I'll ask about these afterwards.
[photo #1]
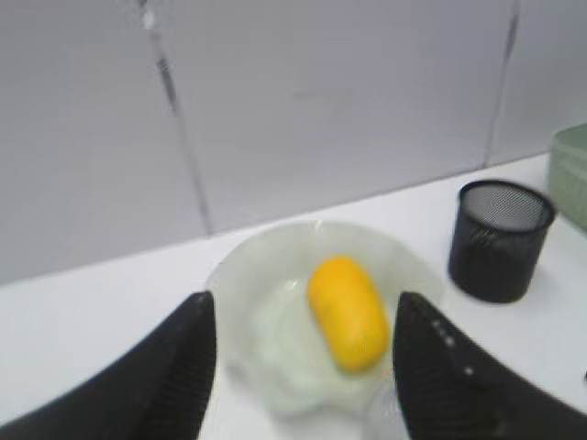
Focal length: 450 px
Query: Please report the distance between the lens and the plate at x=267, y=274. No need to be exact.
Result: About 46 cm
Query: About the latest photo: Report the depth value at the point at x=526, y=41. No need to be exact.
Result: About 53 cm
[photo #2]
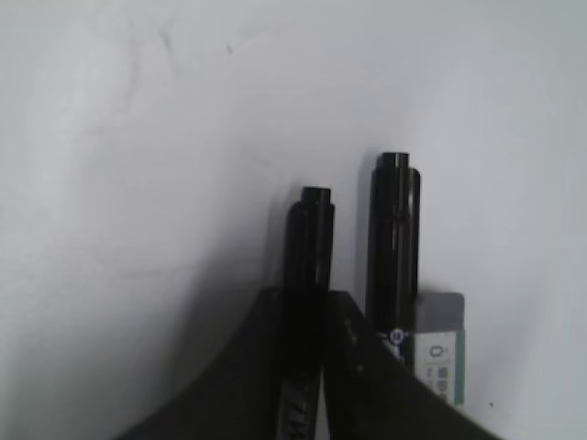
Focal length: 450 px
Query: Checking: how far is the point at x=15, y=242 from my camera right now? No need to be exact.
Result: About 10 cm
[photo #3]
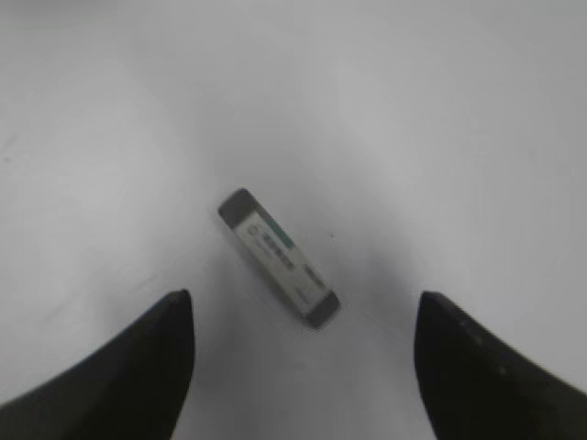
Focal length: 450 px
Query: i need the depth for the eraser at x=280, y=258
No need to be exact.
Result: About 18 cm
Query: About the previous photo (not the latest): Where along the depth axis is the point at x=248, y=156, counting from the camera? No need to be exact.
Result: About 12 cm
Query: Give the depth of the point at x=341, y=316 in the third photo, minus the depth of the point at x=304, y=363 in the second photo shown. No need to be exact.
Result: 9 cm
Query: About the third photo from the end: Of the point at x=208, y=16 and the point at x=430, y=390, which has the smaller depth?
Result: The point at x=430, y=390
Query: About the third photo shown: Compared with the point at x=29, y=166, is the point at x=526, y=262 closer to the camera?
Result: No
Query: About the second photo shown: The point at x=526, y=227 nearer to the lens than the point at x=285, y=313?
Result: No
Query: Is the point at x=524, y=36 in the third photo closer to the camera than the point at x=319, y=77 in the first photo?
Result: Yes
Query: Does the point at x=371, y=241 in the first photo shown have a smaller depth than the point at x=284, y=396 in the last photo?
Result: No
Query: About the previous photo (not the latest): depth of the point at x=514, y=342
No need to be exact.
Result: About 14 cm
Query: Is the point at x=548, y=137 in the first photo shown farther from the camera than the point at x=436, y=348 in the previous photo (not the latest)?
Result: Yes
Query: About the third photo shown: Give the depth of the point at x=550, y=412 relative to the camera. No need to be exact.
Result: About 7 cm
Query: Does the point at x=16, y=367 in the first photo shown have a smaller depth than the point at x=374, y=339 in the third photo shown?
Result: No
